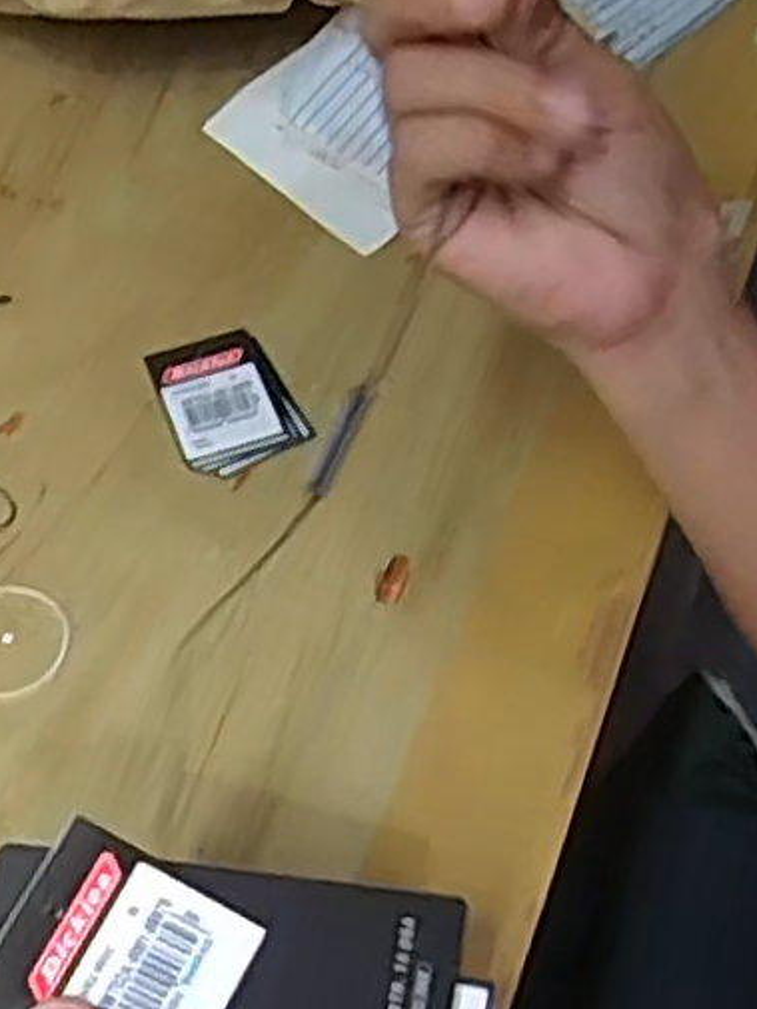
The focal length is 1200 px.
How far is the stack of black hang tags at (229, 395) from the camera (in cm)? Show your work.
Edge pixels: (207, 337), (260, 464)
Real span ≈ 4.8 cm
Span in the image = √((260 - 207)² + (464 - 337)²) = 138 px
Depth = focal length · real span / span in the image = 1200 · 4.8 / 138 = 41.7 cm
